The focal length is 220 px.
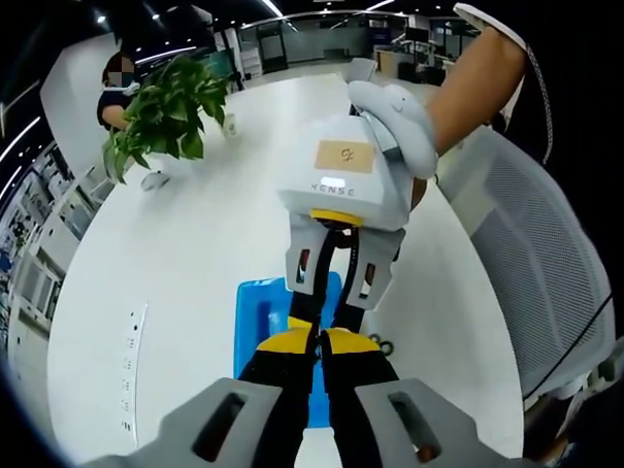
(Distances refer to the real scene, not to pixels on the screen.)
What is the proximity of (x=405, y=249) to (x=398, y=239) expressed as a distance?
180mm

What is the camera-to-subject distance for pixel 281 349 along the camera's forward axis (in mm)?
83

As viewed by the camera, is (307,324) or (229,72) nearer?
(307,324)

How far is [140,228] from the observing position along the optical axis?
437 mm

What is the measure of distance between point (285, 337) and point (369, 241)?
86 millimetres

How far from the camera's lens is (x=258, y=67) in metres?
4.574

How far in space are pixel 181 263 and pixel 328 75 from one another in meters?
1.526

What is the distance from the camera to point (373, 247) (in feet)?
0.482

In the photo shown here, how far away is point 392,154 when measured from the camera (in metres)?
0.094

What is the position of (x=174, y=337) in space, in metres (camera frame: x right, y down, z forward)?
(-0.209, 0.158, 0.255)

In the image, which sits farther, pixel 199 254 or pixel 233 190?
pixel 233 190

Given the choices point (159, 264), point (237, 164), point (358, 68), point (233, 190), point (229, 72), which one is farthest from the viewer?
point (229, 72)

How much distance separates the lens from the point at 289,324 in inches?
6.37

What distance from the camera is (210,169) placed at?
54.6 centimetres

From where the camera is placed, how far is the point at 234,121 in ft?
2.063

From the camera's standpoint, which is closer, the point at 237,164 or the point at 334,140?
the point at 334,140

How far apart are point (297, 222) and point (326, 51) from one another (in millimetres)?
6473

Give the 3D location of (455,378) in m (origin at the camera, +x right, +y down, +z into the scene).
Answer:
(0.170, 0.175, 0.174)

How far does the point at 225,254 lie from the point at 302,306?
0.764 feet

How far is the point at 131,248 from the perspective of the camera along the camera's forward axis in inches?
15.54

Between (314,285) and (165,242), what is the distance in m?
0.387

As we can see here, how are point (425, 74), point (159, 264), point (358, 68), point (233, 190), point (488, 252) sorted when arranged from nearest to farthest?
point (488, 252), point (159, 264), point (233, 190), point (358, 68), point (425, 74)

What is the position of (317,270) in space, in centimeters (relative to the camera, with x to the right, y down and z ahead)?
(0.4, 2.7, 16.1)
